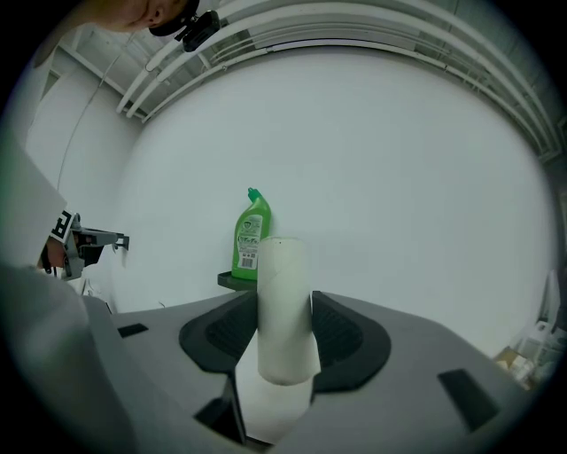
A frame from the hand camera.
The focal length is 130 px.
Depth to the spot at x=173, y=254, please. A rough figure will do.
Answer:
approx. 45 cm
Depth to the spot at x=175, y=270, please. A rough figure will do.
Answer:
approx. 43 cm
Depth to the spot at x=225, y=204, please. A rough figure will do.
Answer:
approx. 41 cm
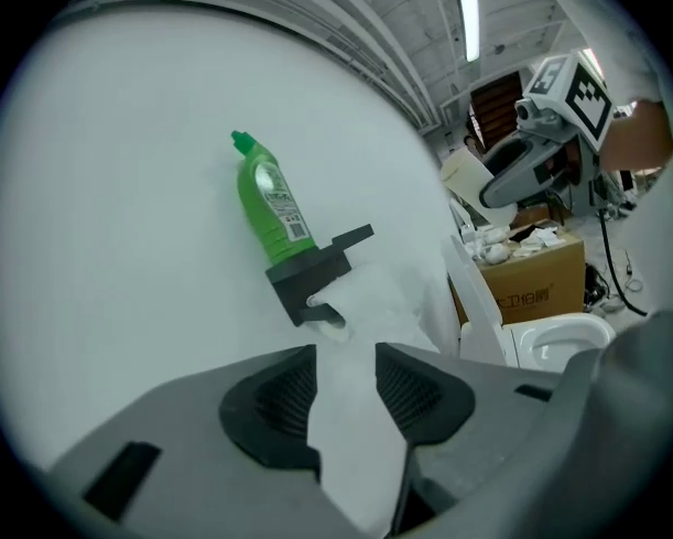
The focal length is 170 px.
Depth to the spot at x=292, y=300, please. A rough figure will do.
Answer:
approx. 26 cm
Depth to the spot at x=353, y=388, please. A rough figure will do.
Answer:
approx. 29 cm
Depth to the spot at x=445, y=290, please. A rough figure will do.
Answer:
approx. 82 cm
